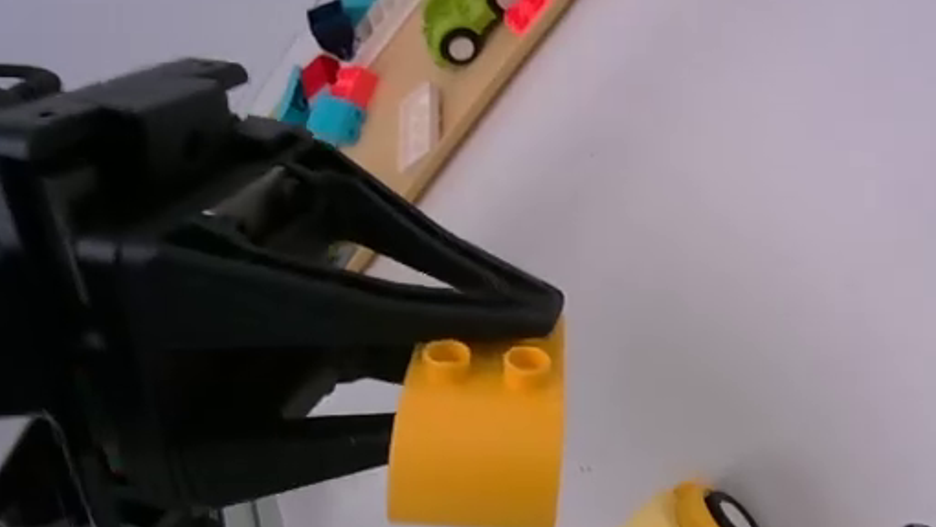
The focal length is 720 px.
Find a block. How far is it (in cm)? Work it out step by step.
Position in the image: (474, 461)
Edges: (397, 419), (562, 427)
Size in the image = sqrt((562 - 397)^2 + (427 - 419)^2) = 165 px
Real size ≈ 3.1 cm
Distance from the camera = focal length * real size / size in the image = 720 * 3.1 / 165 = 13.5 cm
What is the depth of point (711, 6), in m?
0.373
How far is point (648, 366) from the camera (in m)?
0.329
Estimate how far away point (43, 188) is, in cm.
12.8
